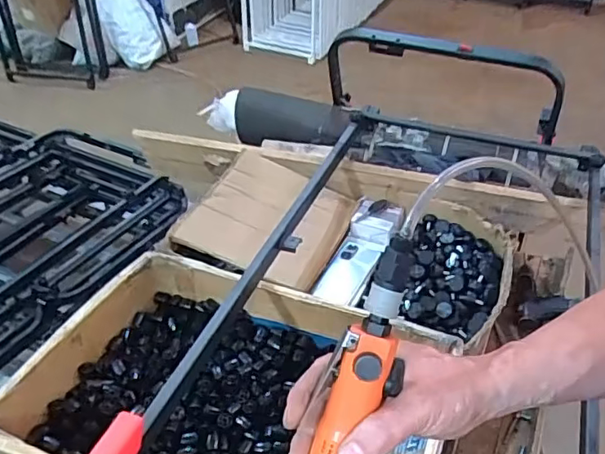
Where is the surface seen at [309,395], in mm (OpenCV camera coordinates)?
(6, 124, 404)

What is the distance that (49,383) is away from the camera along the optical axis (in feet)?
2.613

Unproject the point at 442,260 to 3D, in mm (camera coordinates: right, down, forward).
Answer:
(254, 61, 972)

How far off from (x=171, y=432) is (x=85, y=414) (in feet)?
0.367

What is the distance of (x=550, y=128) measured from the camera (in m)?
1.075

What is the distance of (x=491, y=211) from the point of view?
105.5cm

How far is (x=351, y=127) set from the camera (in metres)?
1.116

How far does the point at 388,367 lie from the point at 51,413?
584 millimetres

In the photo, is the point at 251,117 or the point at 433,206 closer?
the point at 433,206

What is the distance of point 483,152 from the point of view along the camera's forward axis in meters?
1.104

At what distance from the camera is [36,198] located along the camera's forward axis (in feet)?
7.722

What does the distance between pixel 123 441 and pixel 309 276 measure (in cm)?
46.6

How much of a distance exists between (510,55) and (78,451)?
95.7cm

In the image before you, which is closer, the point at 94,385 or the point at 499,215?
the point at 94,385

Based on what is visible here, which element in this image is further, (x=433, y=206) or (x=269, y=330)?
(x=433, y=206)

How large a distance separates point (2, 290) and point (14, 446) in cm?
85.0

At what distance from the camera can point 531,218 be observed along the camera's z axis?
1.050 meters

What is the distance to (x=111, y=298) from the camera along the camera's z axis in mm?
878

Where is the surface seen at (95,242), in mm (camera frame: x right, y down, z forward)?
(-699, 57, 2059)

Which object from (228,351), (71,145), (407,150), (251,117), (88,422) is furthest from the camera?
(71,145)

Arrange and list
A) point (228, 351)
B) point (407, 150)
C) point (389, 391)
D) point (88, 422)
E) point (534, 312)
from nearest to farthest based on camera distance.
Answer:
point (389, 391), point (88, 422), point (228, 351), point (534, 312), point (407, 150)

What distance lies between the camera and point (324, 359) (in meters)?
0.412

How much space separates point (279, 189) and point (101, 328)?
16.26 inches
